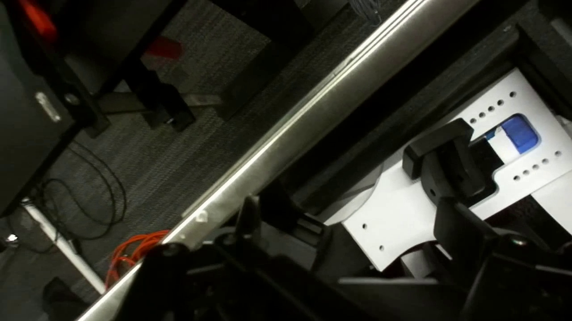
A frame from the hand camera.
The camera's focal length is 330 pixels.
Depth to the point at x=500, y=113, please. Answer: 191mm
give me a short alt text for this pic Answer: A metal rail runs diagonally over a dark carpeted floor, with a white panel with holes on the right.
distance from camera to the white plate at x=397, y=225? Answer: 212mm
Say how much deeper the point at x=130, y=208 sits than the point at x=497, y=125. Answer: 951mm
Looking at this photo, is the point at x=199, y=147 or the point at x=60, y=295 farther from where the picture was taken? Answer: The point at x=60, y=295
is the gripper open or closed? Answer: unclear, too dark to tell
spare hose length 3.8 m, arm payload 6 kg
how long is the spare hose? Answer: 3.8 m
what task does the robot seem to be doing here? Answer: can't tell from this frame
